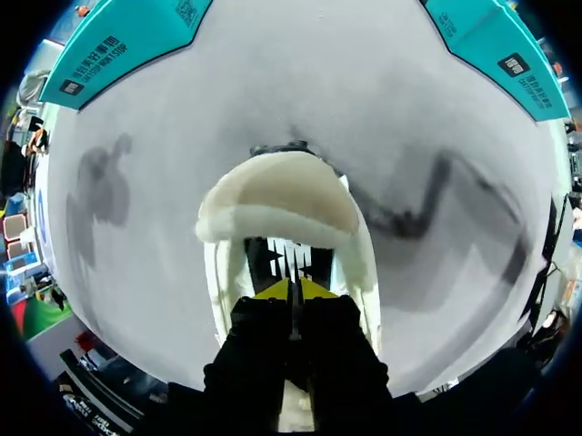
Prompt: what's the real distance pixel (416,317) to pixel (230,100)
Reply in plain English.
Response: roughly 312mm

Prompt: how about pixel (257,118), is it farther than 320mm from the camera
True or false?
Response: false

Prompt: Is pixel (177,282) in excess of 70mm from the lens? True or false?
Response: true

